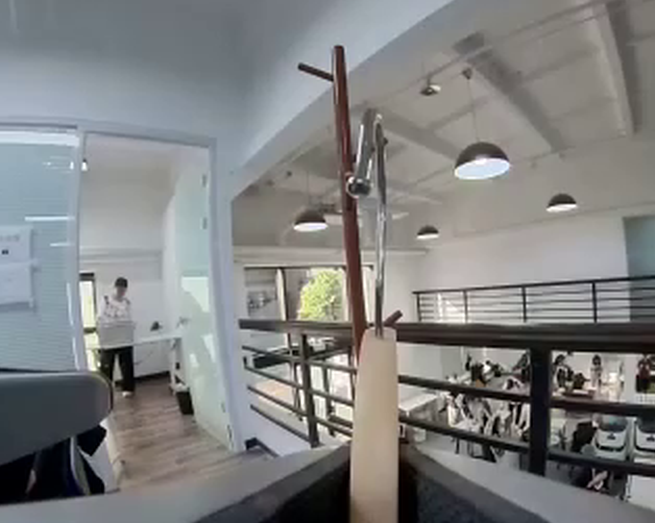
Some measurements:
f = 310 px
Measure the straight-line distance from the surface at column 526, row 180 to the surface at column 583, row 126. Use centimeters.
150 cm.
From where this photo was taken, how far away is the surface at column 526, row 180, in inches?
211 in.
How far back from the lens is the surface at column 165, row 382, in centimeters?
472 cm.
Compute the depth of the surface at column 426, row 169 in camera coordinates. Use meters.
5.98 m.
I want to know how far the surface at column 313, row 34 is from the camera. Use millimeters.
1706 mm.
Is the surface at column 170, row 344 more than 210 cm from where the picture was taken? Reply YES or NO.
YES.
